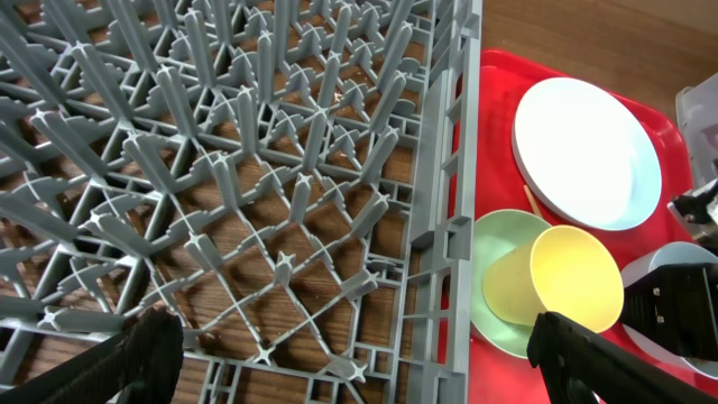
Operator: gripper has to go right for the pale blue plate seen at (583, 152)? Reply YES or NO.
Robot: YES.
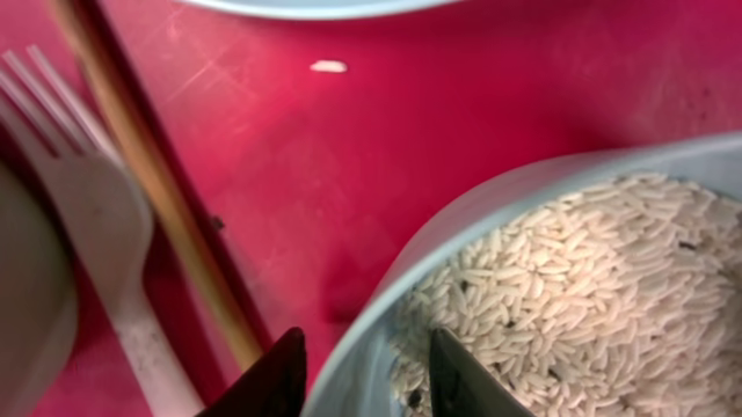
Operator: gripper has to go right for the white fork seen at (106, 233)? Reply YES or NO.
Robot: NO.
